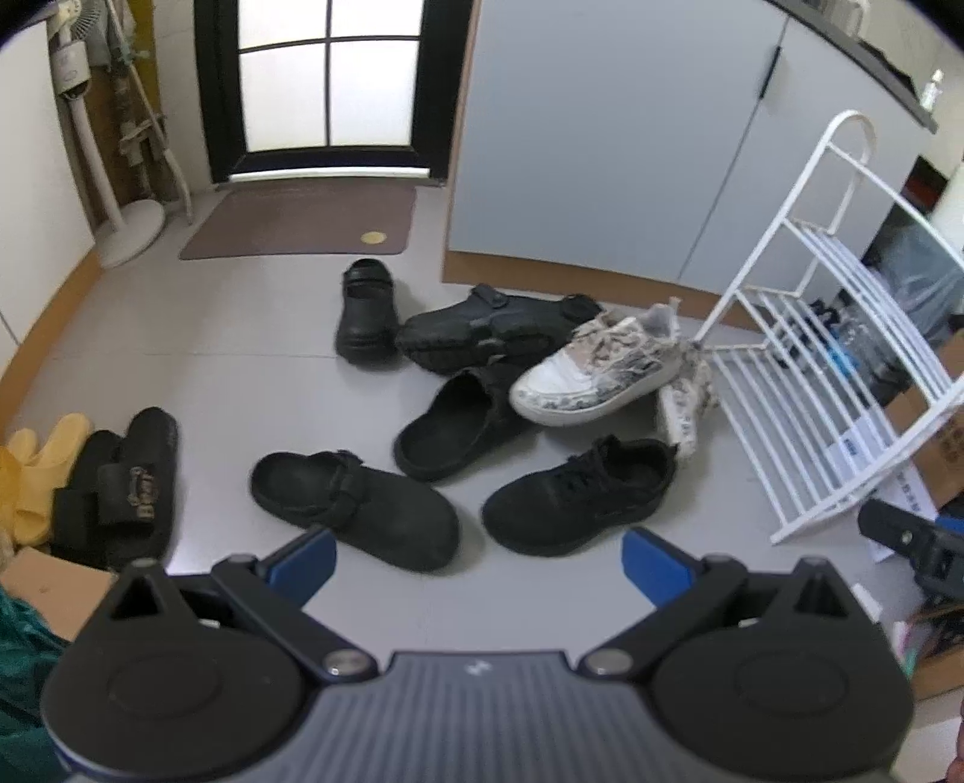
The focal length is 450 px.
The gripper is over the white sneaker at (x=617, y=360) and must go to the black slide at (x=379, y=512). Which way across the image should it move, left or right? left
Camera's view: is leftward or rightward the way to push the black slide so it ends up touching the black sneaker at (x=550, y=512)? rightward
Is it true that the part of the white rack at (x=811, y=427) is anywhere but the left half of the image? yes
